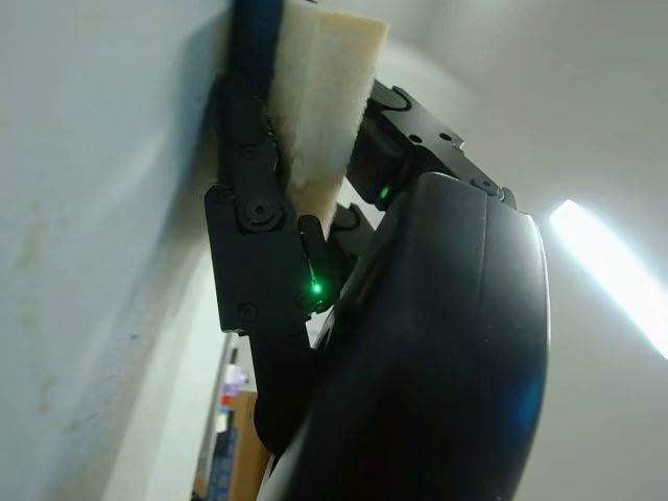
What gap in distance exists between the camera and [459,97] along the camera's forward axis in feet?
11.72
